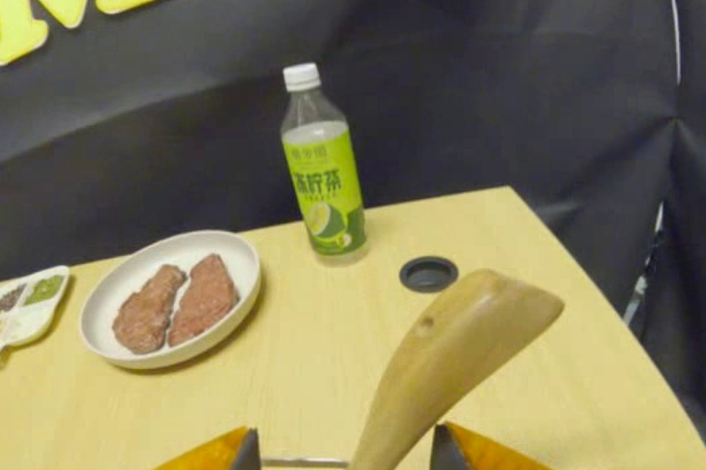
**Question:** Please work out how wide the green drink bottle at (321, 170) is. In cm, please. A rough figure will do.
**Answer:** approx. 6 cm

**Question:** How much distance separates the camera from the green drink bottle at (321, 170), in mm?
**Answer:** approx. 366 mm

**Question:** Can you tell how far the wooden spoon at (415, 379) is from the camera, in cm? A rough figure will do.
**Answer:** approx. 11 cm

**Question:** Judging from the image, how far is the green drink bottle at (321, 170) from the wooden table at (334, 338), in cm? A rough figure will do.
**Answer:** approx. 16 cm

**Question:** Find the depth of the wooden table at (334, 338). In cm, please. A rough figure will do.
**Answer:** approx. 35 cm

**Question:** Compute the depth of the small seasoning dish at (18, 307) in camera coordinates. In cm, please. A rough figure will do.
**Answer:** approx. 46 cm

